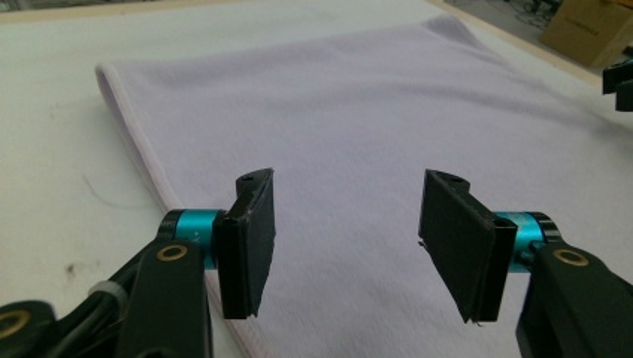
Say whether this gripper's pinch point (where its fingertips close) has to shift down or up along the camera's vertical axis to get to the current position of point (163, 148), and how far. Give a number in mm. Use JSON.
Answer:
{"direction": "up", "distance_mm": 26}

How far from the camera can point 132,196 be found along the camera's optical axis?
0.166 m

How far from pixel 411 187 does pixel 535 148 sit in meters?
0.130

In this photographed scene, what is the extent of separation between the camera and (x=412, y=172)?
0.213 meters

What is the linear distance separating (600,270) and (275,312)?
11.2 centimetres

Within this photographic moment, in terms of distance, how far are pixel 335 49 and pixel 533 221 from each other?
0.911 feet

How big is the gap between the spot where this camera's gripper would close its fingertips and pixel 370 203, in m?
0.078

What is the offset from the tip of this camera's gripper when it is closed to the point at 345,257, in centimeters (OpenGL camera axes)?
(0.5, -3.2, -4.8)

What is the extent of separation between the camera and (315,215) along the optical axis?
0.577 feet

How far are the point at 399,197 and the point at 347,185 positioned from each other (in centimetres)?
3.2

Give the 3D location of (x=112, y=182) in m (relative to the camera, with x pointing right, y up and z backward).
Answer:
(-0.107, -0.002, -0.169)

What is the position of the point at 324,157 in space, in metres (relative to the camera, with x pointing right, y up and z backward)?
(0.005, 0.014, -0.208)

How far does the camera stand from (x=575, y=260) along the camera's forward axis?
6.6 cm

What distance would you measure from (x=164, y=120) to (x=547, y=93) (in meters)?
0.360

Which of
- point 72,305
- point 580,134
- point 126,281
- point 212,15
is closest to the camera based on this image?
point 126,281

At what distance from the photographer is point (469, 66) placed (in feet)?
1.124

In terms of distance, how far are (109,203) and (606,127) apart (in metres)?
0.404

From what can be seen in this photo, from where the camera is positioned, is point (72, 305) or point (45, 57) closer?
point (72, 305)

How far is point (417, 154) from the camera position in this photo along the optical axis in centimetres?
22.6

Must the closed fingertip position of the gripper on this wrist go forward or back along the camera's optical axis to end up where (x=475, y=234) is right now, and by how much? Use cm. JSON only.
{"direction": "back", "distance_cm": 3.9}

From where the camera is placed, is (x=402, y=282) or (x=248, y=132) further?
(x=248, y=132)

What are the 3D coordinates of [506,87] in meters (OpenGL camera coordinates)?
(0.191, 0.092, -0.324)

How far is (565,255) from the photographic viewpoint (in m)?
0.067

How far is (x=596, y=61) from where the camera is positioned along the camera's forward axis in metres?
2.123

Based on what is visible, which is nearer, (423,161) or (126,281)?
(126,281)

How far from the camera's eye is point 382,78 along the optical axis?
29.3cm

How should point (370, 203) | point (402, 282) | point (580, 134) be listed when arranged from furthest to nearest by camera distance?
point (580, 134) > point (370, 203) > point (402, 282)
